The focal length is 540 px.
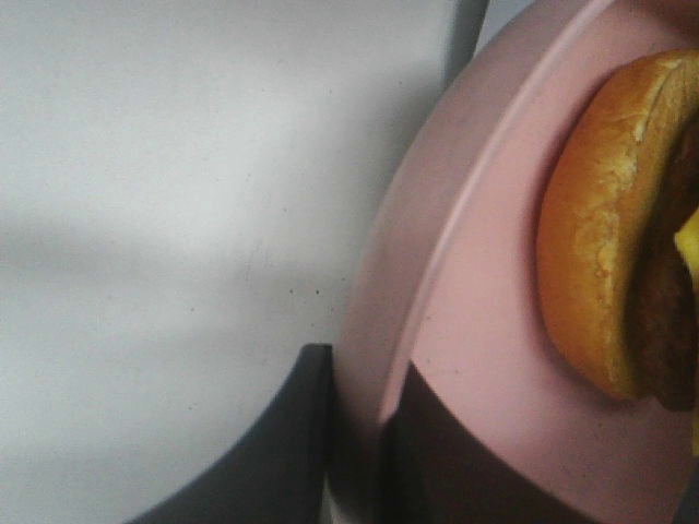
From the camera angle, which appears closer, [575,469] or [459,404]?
[459,404]

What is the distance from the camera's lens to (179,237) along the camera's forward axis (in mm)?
173

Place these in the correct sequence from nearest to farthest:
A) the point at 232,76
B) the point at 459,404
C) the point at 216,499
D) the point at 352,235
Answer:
the point at 216,499
the point at 459,404
the point at 232,76
the point at 352,235

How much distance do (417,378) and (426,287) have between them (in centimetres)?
2.2

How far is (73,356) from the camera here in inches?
6.36

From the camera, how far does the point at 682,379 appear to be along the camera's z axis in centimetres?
13.4

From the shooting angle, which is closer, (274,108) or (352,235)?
(274,108)

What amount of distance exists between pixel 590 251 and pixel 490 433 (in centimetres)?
5.8

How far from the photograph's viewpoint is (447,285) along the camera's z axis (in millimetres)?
135

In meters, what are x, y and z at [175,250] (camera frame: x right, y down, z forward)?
(-0.055, 0.003, 0.173)

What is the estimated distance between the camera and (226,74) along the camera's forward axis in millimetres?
172

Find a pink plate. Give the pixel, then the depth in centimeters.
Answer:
(481, 328), 14.5 centimeters

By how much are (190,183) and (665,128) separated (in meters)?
0.133

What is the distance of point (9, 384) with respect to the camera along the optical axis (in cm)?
15.3

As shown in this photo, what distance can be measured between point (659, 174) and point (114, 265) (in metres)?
0.151

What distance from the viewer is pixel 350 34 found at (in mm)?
195

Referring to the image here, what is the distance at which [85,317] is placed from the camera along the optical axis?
0.161m

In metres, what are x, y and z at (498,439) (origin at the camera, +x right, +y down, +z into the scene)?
(0.042, 0.056, 0.156)
